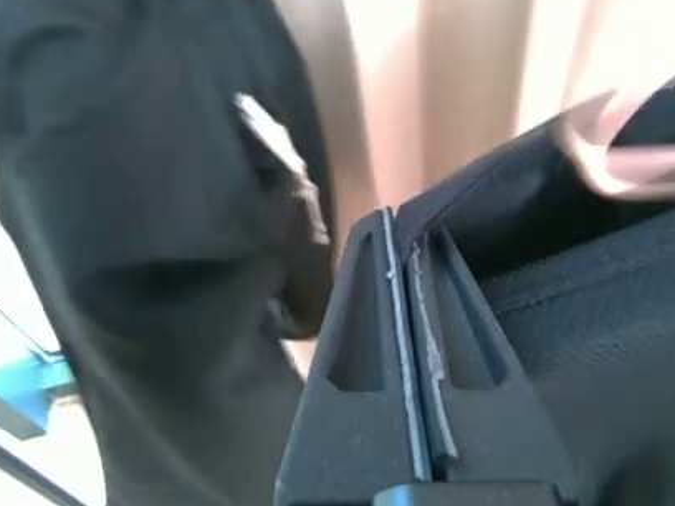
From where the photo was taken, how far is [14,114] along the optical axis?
0.534 feet

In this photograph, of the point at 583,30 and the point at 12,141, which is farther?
the point at 583,30

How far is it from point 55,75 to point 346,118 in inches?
19.64

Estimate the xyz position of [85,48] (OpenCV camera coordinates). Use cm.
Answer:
(-7.6, -6.2, 16.4)

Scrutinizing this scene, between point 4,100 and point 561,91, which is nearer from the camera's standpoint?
point 4,100

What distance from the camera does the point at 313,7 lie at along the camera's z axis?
1.780 feet

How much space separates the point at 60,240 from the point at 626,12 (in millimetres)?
678

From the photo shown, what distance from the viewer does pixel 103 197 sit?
182 millimetres

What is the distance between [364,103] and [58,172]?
0.49m

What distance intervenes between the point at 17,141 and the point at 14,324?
116.8 centimetres

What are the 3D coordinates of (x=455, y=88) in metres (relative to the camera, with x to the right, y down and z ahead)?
(0.152, -0.213, 0.684)

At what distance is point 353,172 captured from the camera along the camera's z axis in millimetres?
706

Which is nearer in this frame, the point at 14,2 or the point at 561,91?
the point at 14,2

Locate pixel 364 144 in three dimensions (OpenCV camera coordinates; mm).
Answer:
(34, -136, 671)

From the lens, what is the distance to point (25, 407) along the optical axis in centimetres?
115.4

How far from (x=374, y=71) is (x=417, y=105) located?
0.11 metres

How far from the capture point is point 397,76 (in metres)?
0.64

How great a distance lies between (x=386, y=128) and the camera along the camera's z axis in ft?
2.23

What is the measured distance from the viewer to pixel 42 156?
0.552 ft

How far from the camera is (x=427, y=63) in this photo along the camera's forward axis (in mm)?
657

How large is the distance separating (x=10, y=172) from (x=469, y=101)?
0.62m
